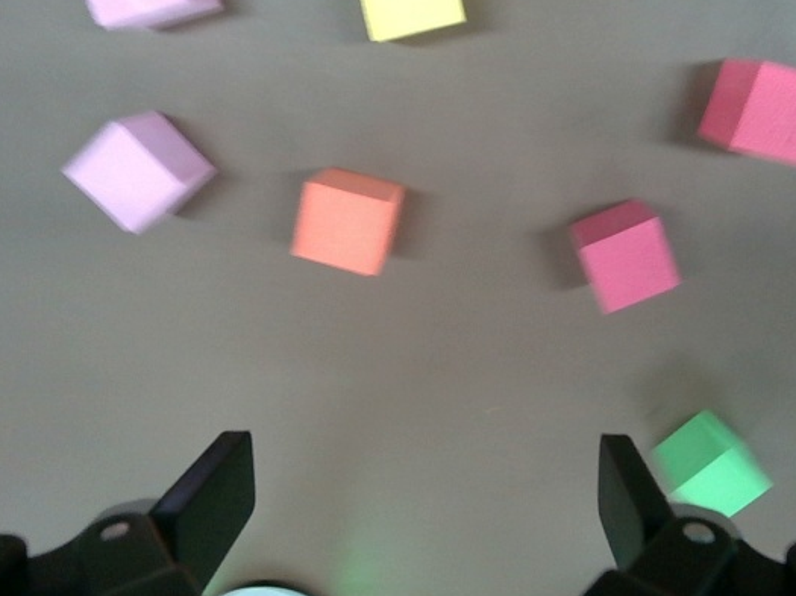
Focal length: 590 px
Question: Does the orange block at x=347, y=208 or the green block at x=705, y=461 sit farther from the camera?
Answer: green block

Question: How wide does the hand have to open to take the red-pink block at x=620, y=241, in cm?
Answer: 6.5

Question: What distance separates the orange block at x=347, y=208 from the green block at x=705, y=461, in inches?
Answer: 14.8

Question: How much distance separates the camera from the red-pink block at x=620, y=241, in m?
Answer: 0.444

